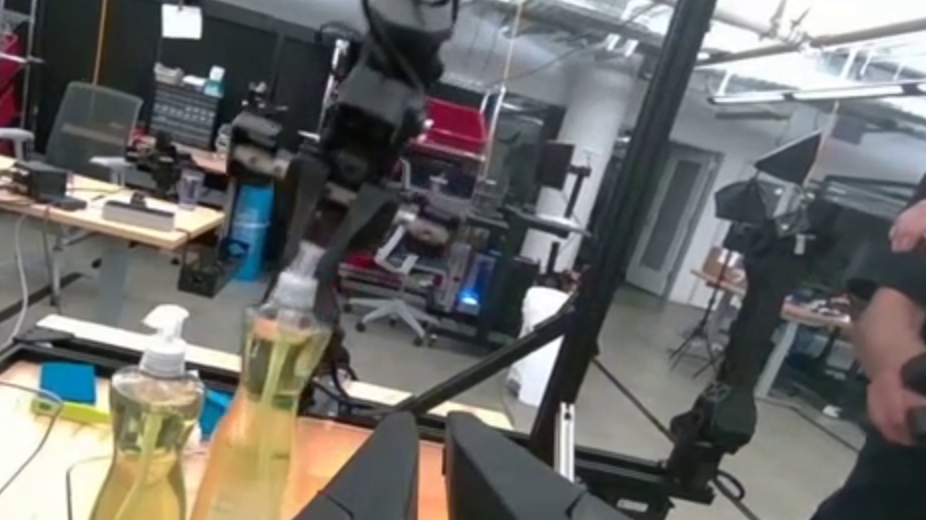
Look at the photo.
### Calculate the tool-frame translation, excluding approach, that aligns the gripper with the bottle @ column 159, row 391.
149 mm left, then 119 mm down

